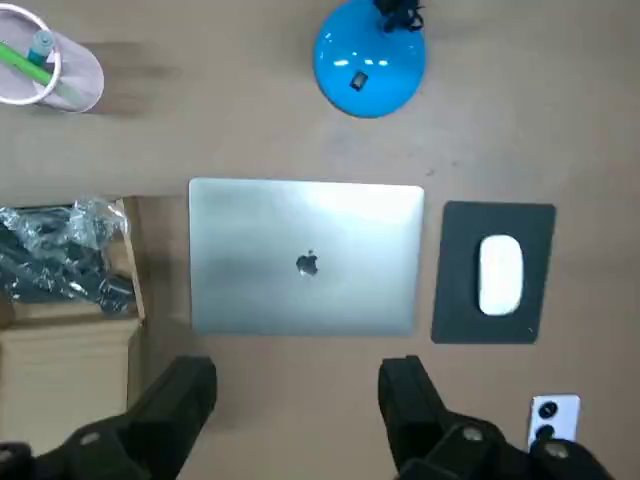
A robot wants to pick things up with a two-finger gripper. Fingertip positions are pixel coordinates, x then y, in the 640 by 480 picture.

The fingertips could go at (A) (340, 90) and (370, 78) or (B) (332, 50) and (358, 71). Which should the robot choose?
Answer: A

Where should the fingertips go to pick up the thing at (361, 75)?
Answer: [[343, 76], [368, 93]]

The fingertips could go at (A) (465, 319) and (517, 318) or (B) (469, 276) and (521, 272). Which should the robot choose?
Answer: B

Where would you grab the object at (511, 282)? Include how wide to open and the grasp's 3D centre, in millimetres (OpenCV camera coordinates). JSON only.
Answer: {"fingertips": [[465, 283], [524, 270]], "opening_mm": 86, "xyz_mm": [242, 46, 543]}

